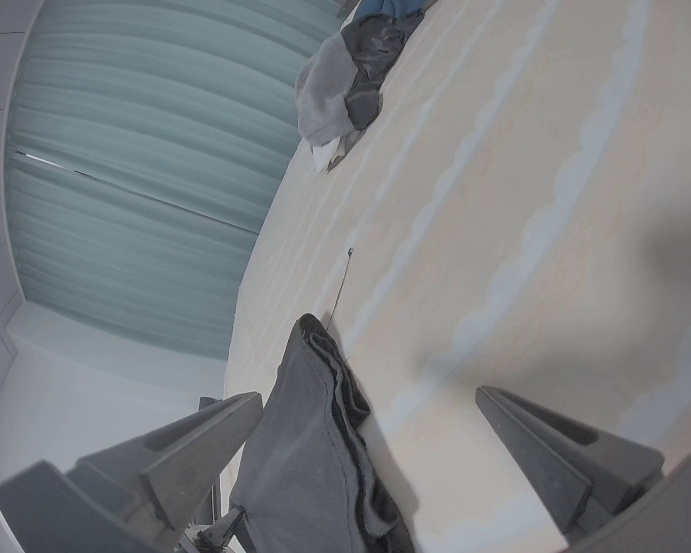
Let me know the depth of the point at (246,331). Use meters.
Close to 0.714 m.
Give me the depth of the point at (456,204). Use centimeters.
About 12.8 cm from the camera.
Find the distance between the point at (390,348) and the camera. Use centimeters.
That's 14.6 cm.
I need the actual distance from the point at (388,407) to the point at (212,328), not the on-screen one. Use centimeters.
approx 241.7 cm
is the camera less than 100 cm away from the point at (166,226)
nope
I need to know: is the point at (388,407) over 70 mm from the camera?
yep
